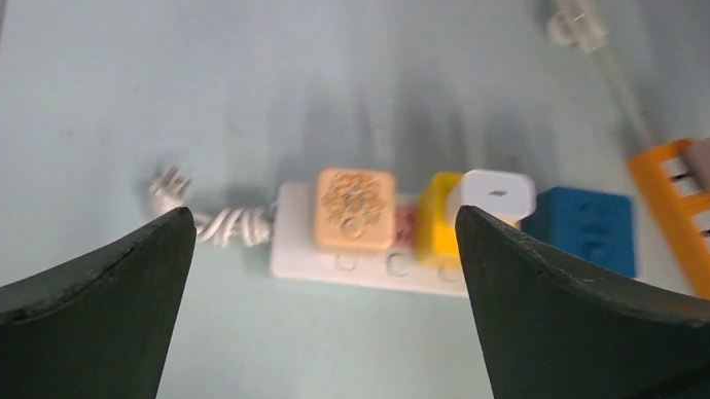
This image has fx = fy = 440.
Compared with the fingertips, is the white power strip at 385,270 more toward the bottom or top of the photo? The white power strip at 385,270 is nearer the bottom of the photo than the fingertips.
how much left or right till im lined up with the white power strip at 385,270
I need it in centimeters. 4.5 cm right to line up with the white power strip at 385,270.
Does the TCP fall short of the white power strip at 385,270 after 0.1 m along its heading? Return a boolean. false
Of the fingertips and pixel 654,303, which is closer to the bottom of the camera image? Pixel 654,303 is closer to the bottom edge than the fingertips.
